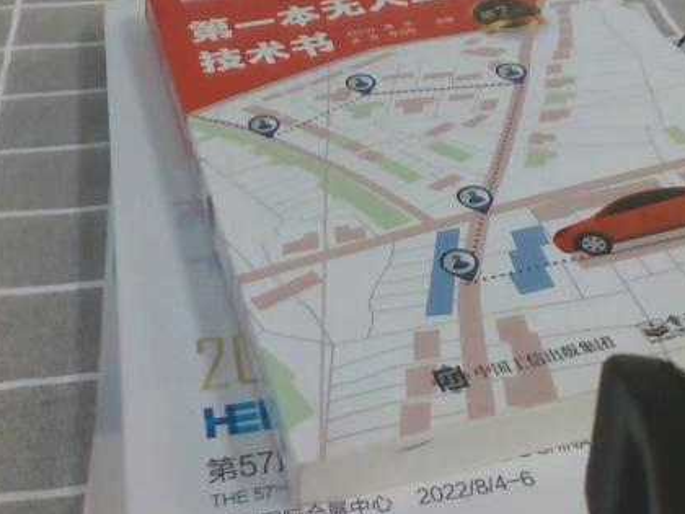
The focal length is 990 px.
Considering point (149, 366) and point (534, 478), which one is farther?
point (149, 366)

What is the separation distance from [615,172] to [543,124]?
0.031 metres

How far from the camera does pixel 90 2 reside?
1.510ft

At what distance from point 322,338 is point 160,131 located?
0.440 feet

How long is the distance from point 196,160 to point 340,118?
50mm

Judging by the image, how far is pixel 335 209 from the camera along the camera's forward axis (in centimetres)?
29.1

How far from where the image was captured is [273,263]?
0.900 feet

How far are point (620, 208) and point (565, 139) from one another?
3.6 centimetres

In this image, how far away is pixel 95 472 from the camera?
26.2 cm

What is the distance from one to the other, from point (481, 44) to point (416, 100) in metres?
0.043

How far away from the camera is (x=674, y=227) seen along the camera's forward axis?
28.1 centimetres

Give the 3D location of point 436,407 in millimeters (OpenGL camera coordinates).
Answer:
(22, -35, -235)

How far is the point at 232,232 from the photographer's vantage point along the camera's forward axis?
28.5 cm

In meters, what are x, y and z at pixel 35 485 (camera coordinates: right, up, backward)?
(-0.081, -0.060, -0.261)

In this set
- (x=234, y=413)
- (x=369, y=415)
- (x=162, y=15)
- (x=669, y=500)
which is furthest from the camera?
(x=162, y=15)

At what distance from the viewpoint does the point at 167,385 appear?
0.264 m

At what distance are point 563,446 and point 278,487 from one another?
0.231ft

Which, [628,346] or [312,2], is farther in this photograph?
[312,2]

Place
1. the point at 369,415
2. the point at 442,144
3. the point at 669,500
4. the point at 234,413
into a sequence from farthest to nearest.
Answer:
the point at 442,144
the point at 234,413
the point at 369,415
the point at 669,500

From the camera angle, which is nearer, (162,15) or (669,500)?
(669,500)

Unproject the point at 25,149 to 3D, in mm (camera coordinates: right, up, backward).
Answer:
(-122, 41, -374)

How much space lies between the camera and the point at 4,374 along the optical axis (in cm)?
29.0

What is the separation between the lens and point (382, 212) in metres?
0.289
